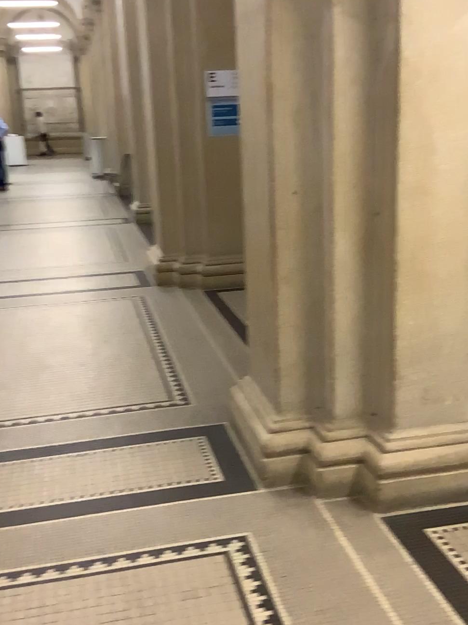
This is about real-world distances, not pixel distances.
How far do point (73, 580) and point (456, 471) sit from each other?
4.83 feet

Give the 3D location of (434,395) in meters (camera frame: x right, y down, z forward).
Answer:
(0.77, 0.32, 2.94)

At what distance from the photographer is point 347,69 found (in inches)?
107

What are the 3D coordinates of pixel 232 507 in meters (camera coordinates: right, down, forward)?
(-0.01, 0.76, 2.98)

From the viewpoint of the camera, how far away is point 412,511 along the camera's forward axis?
9.48 ft

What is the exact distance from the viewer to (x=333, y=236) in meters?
2.88

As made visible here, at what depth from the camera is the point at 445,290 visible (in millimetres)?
2842

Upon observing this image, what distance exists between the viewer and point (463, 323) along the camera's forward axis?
9.47ft

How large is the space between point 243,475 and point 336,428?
0.49m

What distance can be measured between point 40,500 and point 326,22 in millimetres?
2130

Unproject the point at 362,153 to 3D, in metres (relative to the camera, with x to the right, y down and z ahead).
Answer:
(0.46, -0.57, 2.76)

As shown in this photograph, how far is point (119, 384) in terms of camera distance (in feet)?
14.3

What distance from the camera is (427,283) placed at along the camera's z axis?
282 cm

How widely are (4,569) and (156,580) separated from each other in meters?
0.54

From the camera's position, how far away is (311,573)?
254 centimetres

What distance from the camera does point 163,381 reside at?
4.41 metres

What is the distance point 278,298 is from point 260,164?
519mm
